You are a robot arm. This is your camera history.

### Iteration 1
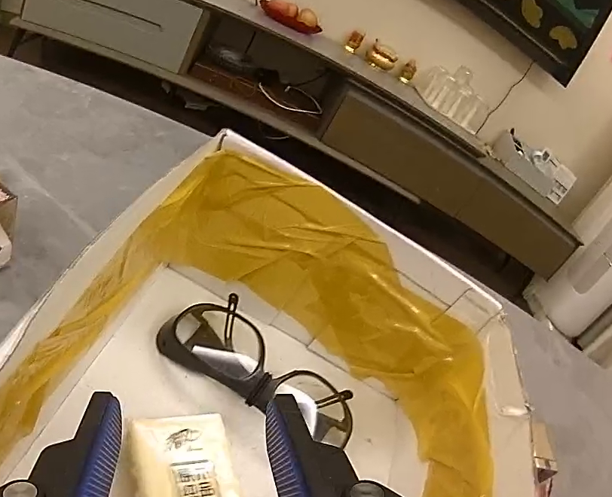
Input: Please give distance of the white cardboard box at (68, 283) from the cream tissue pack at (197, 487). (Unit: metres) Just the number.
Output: 0.12
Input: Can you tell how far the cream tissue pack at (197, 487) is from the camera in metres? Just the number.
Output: 0.20
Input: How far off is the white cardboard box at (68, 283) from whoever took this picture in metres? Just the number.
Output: 0.14

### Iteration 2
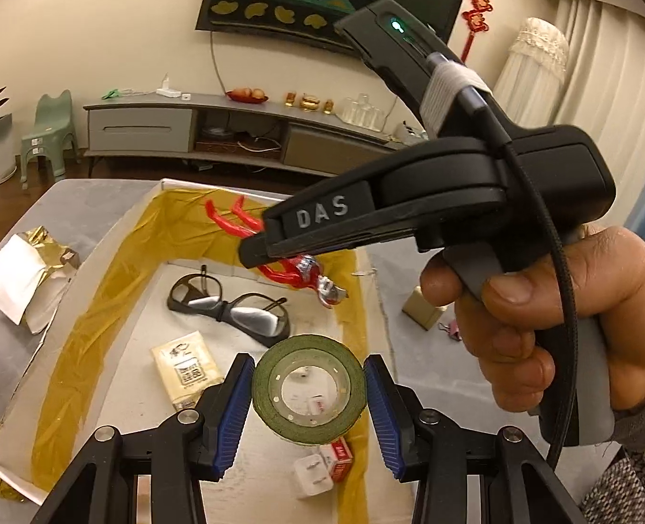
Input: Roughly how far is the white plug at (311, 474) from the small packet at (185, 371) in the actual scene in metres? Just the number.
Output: 0.13
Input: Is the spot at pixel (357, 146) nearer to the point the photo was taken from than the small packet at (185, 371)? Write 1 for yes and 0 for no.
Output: 0

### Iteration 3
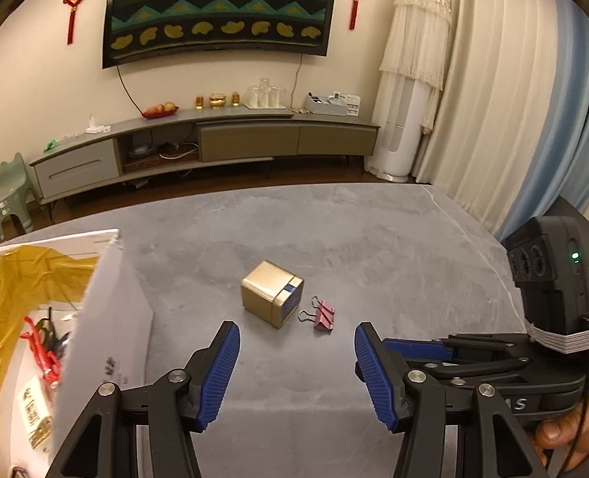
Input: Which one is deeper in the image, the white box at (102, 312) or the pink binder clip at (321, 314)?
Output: pink binder clip
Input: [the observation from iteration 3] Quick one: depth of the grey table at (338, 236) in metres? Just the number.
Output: 0.41

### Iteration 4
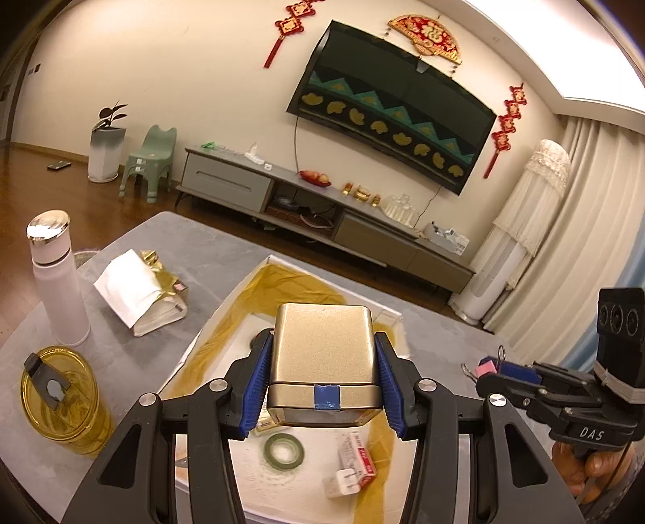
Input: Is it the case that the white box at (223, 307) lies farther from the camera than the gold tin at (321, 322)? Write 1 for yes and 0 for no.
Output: 1
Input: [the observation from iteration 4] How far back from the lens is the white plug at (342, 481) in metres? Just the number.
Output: 0.19
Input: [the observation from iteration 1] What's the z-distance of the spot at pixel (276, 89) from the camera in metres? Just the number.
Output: 1.53
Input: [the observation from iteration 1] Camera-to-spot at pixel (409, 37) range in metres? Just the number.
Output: 1.62
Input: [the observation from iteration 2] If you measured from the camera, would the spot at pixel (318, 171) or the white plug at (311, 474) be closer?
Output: white plug at (311, 474)
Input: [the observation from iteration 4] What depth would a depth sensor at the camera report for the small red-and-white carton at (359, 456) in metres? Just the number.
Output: 0.22
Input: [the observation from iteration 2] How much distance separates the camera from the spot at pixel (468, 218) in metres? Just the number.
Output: 0.08
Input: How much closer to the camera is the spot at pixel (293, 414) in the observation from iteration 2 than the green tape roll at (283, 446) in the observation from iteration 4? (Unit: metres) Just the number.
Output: 0.13
